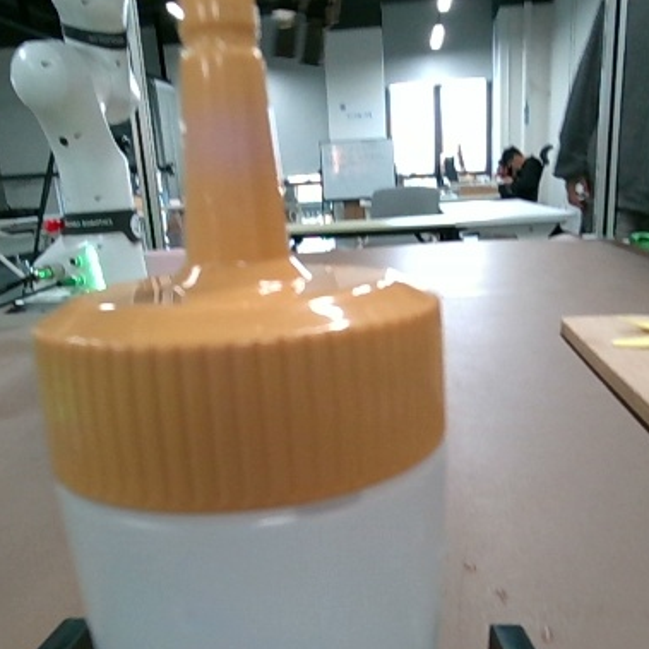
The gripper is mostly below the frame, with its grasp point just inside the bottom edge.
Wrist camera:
how far to the bottle from gripper tips in each direction
[cm] Reply in plain English. Answer: 0.0 centimetres left, 6.7 centimetres up and 8.7 centimetres back from the fingertips.
